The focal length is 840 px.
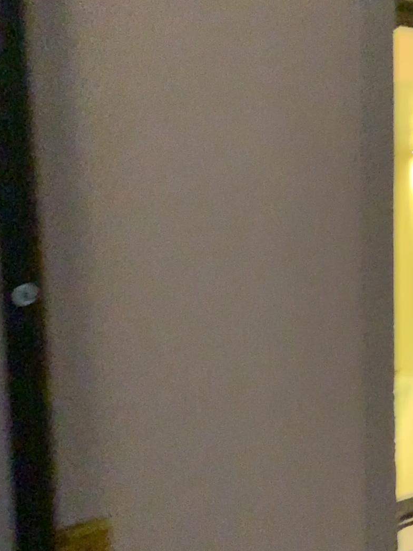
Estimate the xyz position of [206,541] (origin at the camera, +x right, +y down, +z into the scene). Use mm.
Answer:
(0, 655, 2030)

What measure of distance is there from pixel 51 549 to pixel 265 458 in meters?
0.67

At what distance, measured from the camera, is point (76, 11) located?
182 cm

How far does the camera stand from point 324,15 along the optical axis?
2.27 metres

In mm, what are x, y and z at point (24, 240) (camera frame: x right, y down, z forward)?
(-370, -70, 1707)

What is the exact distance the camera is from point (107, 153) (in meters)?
1.86

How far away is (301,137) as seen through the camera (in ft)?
7.29

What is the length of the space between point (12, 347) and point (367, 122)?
122 cm

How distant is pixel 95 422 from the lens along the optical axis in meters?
1.84

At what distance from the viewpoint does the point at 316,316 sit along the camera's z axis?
7.40ft

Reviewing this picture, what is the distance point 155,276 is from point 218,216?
0.23 metres

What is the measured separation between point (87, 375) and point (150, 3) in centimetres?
85

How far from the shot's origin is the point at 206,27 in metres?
2.03

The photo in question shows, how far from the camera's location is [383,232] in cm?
242

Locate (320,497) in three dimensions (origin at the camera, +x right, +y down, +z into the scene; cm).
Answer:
(31, 61, 227)

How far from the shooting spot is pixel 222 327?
206cm
